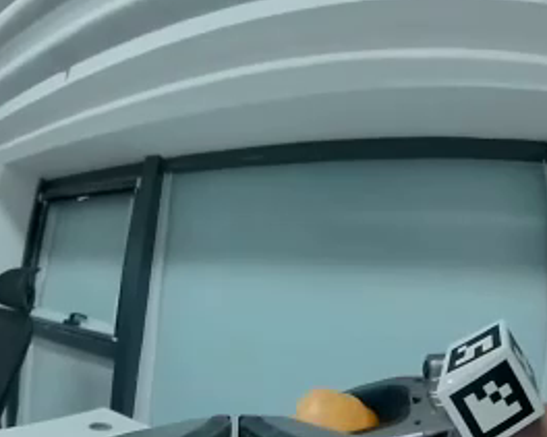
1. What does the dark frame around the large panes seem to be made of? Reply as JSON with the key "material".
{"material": "metal"}
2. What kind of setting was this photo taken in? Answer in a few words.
Indoors, in a room
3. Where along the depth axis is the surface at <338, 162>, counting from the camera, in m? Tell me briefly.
Roughly 1.26 m.
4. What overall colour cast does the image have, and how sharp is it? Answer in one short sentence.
The image has a cool bluish-green tint and looks a little soft.
